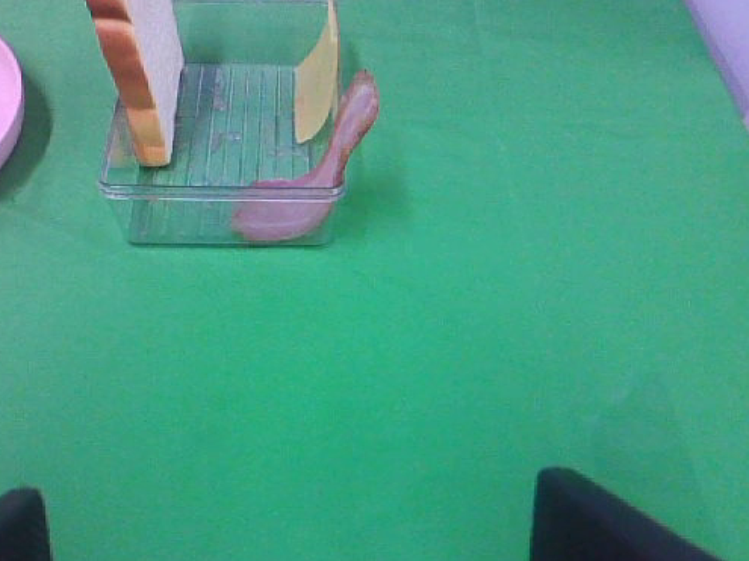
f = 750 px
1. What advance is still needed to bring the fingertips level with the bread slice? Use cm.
33.3 cm forward.
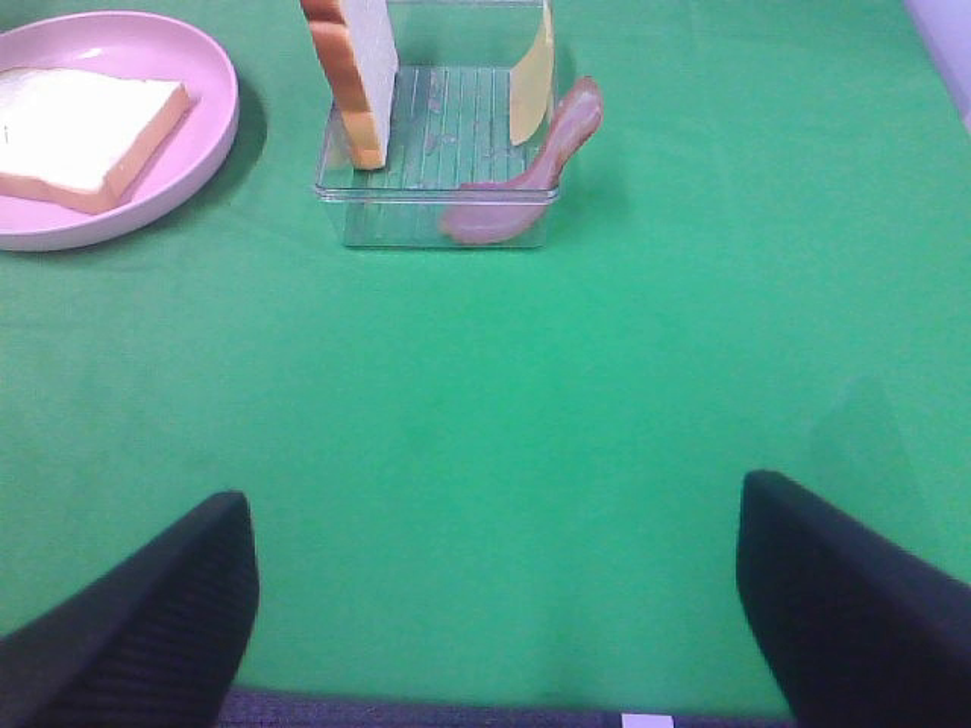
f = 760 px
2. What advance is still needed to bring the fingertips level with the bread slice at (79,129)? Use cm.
37.4 cm forward.
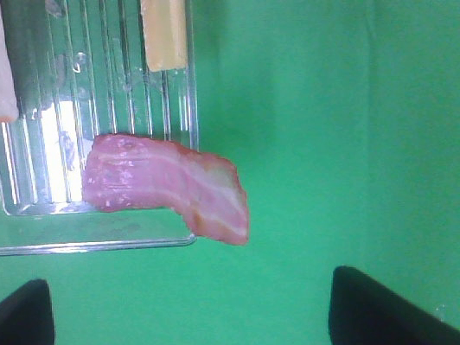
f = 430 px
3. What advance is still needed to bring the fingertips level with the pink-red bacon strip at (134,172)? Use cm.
14.5 cm forward.
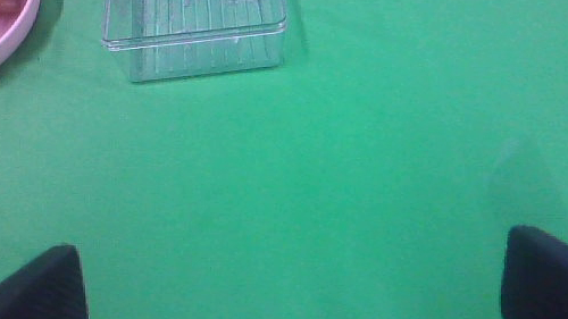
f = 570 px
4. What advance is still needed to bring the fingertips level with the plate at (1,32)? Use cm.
36.1 cm forward.
